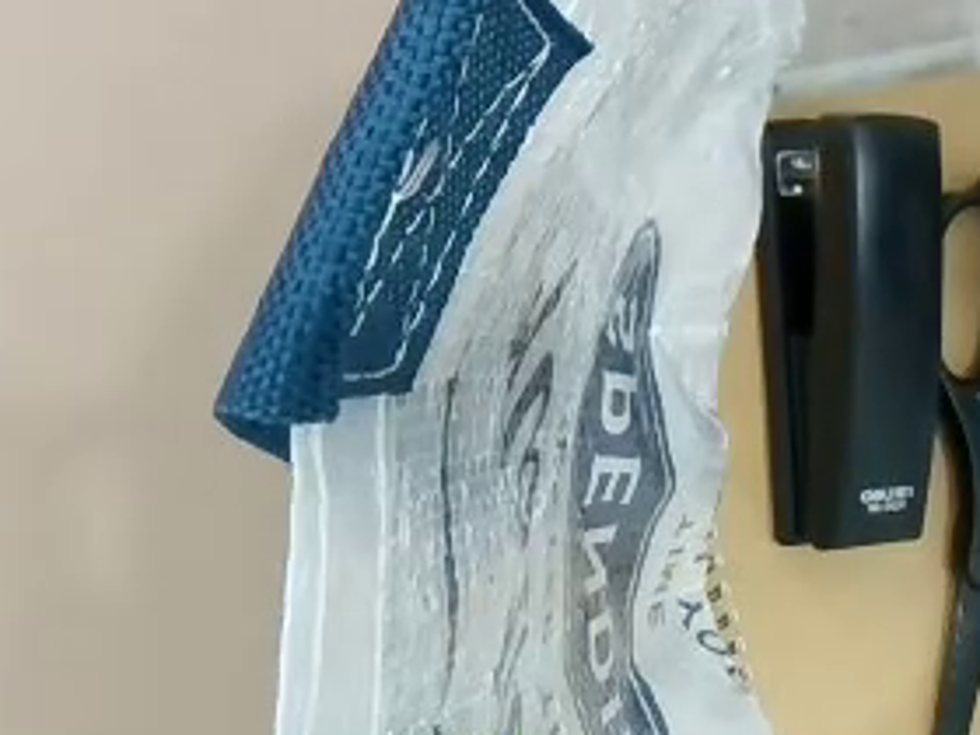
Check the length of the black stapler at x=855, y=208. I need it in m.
0.108 meters
